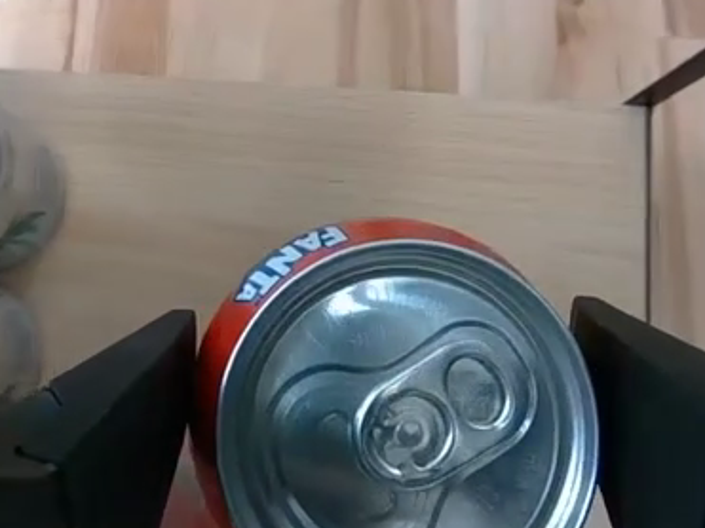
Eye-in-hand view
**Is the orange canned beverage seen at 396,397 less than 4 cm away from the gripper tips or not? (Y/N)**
Y

